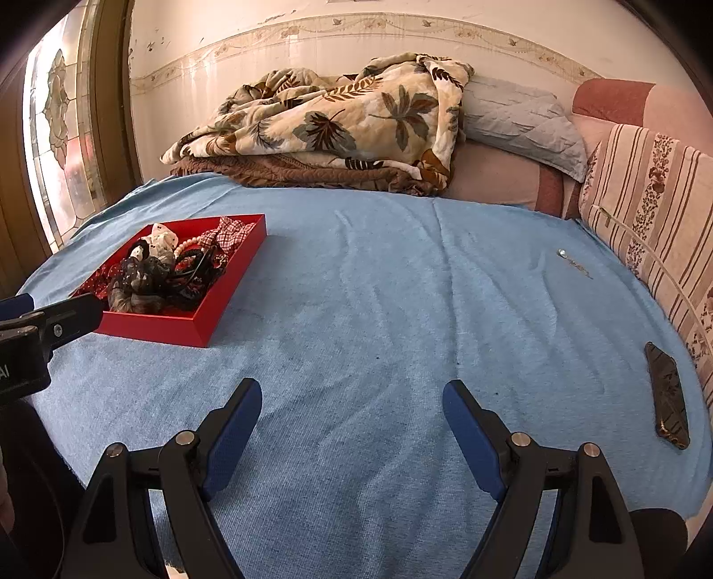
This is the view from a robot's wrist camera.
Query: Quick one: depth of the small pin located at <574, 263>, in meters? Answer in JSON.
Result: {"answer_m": 0.364}
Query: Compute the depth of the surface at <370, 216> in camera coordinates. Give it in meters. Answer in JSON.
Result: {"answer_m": 0.454}
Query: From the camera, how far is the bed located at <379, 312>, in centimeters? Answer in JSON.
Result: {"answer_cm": 27.1}
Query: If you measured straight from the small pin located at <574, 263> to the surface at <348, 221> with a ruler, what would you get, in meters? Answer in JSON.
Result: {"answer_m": 0.413}
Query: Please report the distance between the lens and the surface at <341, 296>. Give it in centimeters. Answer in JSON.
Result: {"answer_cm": 28.8}
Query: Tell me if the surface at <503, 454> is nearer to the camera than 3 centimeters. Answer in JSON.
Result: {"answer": false}
